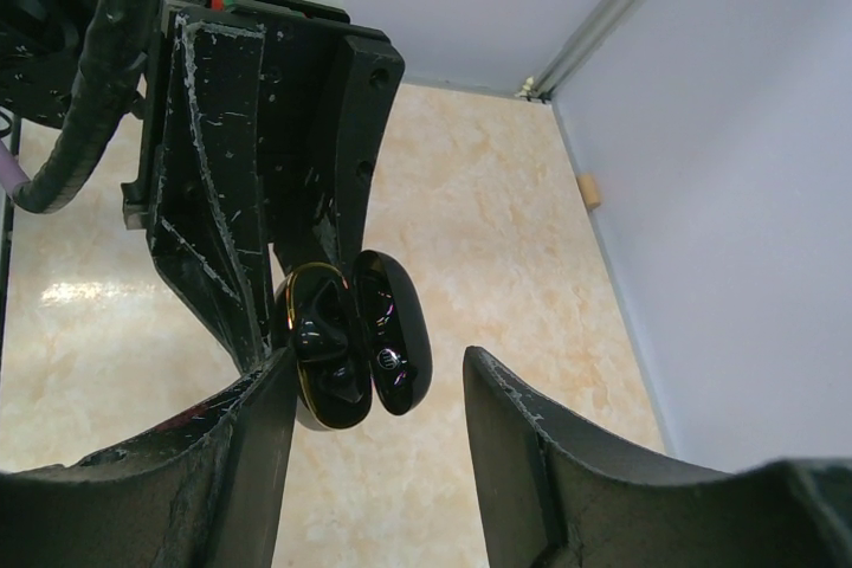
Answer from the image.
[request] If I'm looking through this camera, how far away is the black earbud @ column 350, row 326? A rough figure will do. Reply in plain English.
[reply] Somewhere near 16 cm.
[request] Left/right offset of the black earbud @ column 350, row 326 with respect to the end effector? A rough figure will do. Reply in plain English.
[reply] It's 1 cm to the left.
